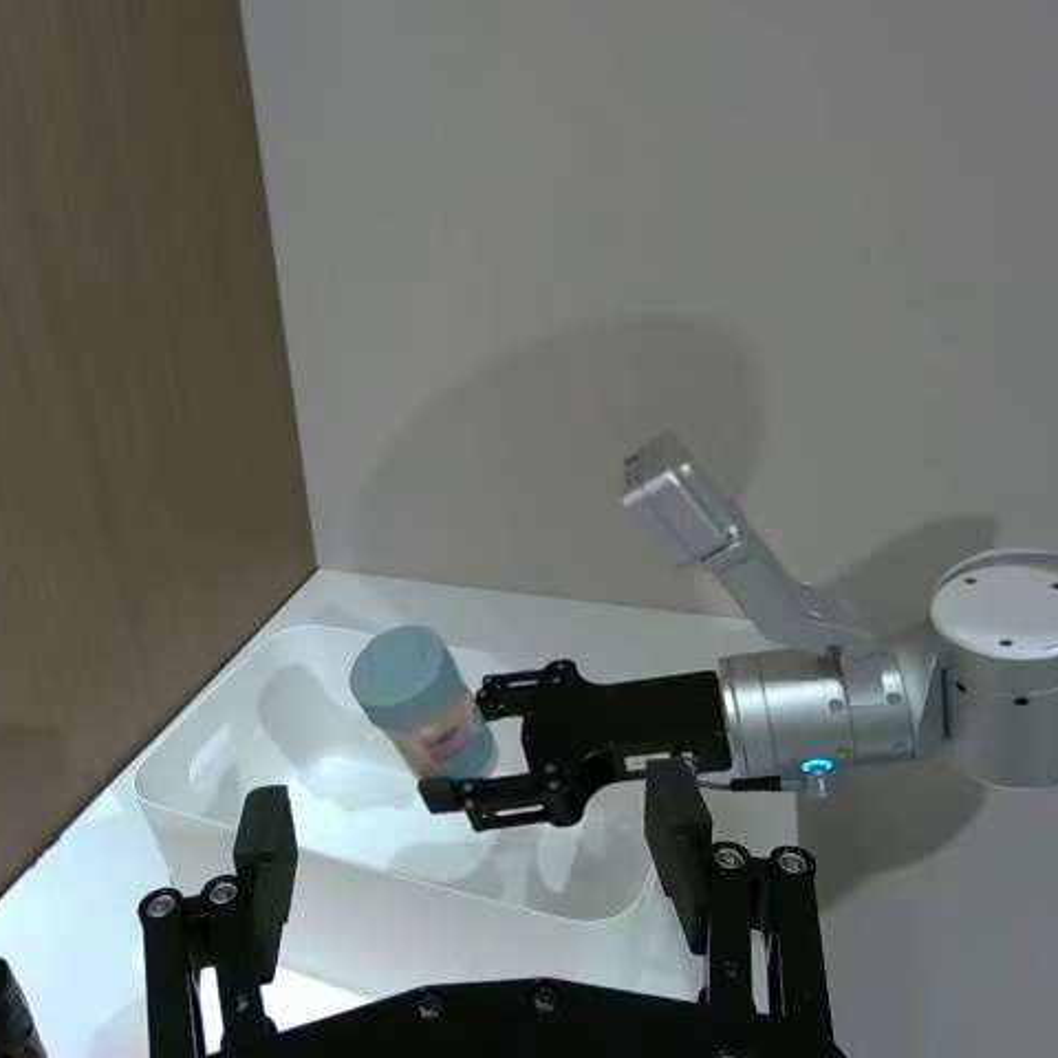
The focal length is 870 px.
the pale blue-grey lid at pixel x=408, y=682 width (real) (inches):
1.9
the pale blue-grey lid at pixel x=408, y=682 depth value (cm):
40.4
